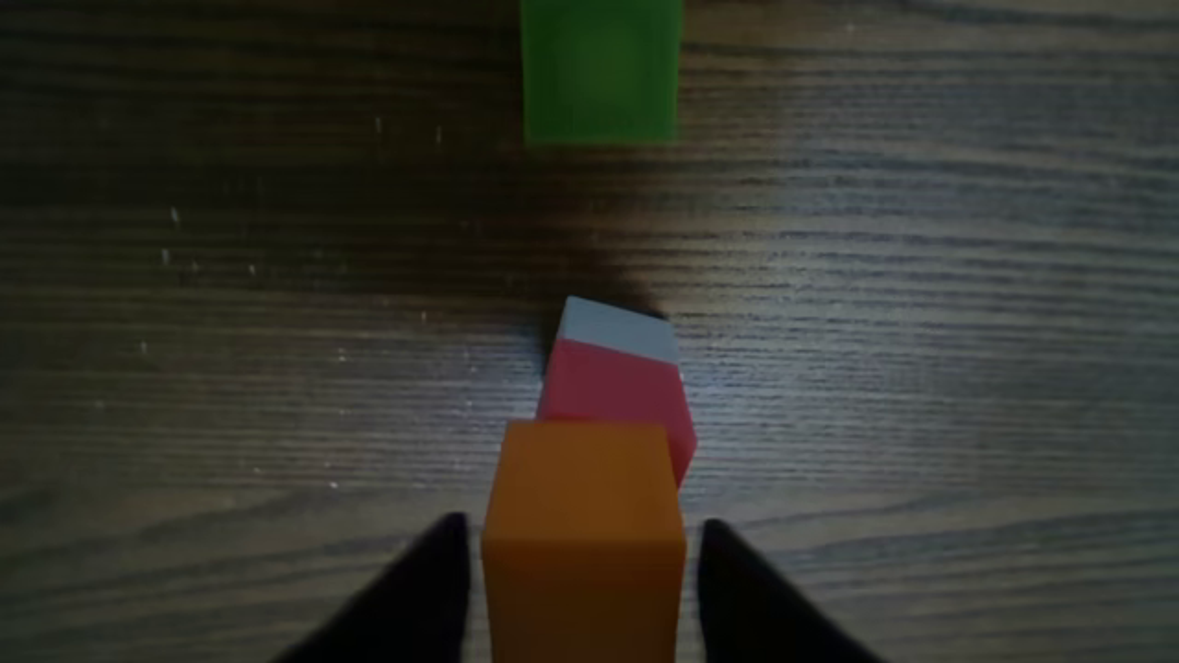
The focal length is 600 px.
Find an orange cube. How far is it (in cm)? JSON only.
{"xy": [583, 533], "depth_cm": 7.6}
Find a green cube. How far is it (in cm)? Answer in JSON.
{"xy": [599, 45], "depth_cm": 9.9}
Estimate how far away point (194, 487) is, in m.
0.167
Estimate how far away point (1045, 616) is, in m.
0.183
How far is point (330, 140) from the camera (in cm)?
12.8
